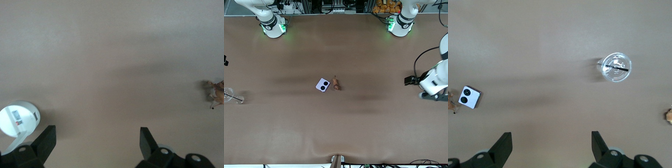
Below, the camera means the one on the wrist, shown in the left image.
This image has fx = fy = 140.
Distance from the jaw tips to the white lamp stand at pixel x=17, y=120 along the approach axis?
The white lamp stand at pixel x=17, y=120: 284 mm.
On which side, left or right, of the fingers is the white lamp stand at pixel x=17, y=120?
It's left for the white lamp stand at pixel x=17, y=120.
